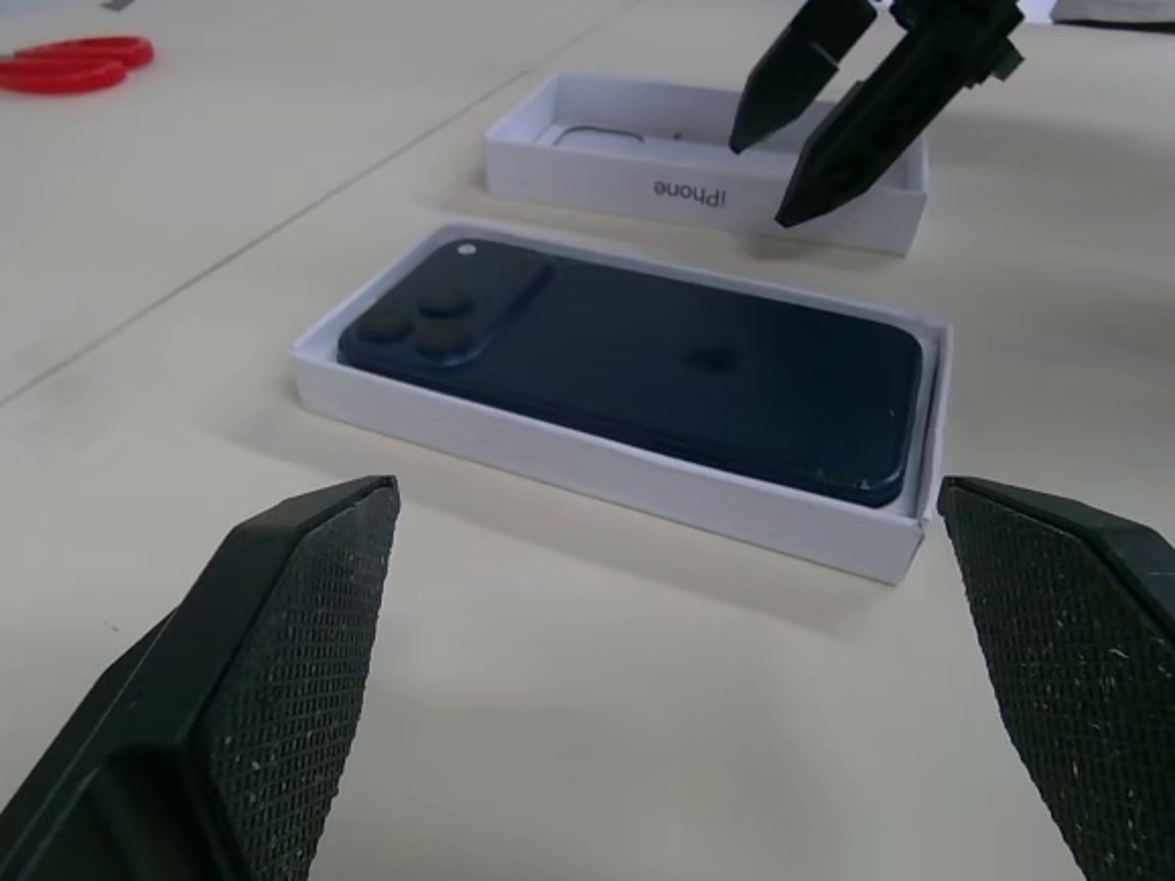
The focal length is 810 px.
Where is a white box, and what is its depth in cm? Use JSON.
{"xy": [617, 473], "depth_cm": 20.4}
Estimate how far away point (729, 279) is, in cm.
26.3
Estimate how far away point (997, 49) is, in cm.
25.4
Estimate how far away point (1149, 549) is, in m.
0.071
